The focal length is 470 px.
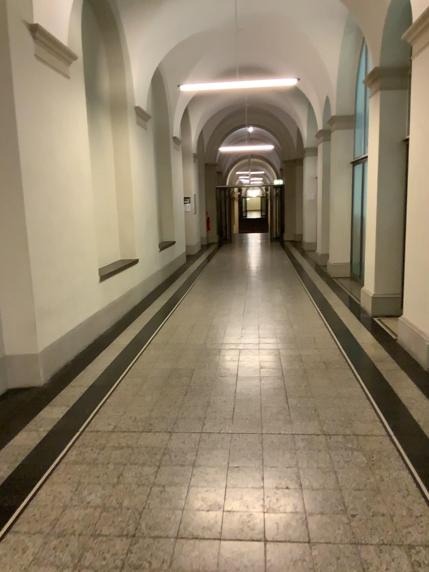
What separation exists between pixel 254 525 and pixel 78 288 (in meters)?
3.25

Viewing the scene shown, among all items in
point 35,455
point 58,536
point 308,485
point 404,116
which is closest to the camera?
point 58,536

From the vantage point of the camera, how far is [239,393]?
3.78 metres

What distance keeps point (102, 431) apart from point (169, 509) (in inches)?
39.6

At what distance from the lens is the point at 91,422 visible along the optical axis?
3336mm

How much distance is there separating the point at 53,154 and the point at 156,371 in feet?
7.39

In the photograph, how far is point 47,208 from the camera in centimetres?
433

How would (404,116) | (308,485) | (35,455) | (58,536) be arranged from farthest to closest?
(404,116) > (35,455) > (308,485) > (58,536)

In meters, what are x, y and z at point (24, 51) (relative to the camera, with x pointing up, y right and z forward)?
(1.90, -1.57, 3.92)

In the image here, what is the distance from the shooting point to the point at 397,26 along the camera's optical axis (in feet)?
14.6

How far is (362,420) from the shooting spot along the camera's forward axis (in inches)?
128

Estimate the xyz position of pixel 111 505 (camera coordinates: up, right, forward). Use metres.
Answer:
(-1.15, -0.52, 2.40)

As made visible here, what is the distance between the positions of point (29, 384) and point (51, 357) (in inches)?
13.1

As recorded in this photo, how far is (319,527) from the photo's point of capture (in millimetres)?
2203

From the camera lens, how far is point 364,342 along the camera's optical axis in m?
4.92

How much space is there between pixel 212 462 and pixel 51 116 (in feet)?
11.3

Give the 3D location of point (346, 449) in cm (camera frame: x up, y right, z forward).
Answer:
(-104, 81, 288)

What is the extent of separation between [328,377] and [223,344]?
131 centimetres

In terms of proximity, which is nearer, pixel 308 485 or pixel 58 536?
pixel 58 536

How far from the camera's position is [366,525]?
7.25 feet

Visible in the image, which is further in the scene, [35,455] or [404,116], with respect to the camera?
[404,116]

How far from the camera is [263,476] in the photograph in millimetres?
2619
